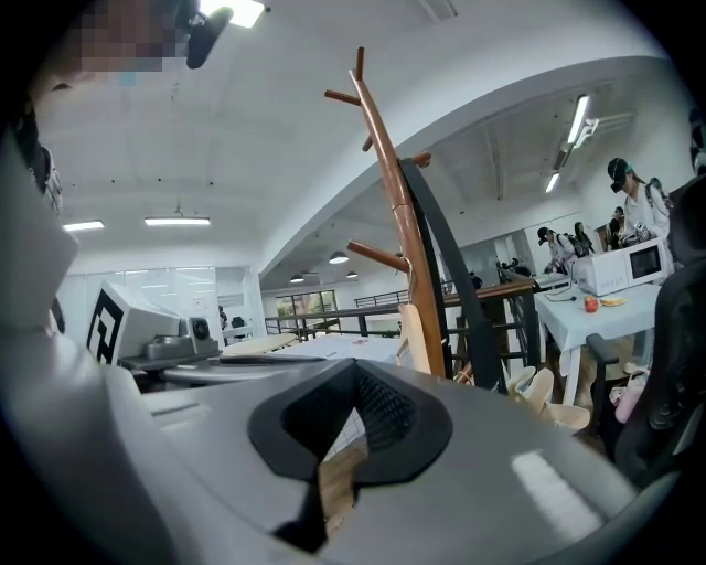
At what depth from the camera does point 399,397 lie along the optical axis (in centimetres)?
6.7

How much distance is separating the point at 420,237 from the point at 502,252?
18.340 feet

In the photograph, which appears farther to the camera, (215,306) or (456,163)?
(215,306)

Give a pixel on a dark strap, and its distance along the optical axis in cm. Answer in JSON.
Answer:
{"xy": [459, 272], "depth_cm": 19.6}

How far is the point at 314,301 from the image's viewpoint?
5.75 m

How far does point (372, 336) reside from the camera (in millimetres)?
1400

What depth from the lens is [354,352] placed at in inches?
40.04

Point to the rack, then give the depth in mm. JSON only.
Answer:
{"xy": [398, 220], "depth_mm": 229}

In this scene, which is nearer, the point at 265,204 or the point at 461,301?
the point at 461,301

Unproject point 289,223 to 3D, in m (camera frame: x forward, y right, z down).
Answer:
(2.493, -1.049, -0.884)

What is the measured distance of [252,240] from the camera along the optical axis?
13.088 ft

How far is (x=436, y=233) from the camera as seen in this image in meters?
0.21

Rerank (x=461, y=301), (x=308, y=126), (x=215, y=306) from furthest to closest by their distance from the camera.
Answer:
(x=215, y=306) → (x=308, y=126) → (x=461, y=301)

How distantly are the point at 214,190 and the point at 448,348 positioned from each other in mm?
4180

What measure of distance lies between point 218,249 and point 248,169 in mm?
2160

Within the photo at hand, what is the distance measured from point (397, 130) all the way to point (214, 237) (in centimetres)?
442.6

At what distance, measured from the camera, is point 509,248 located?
12.254ft

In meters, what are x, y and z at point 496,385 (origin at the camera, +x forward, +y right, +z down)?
(0.158, 0.188, 0.142)

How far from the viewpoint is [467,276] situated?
0.643 ft
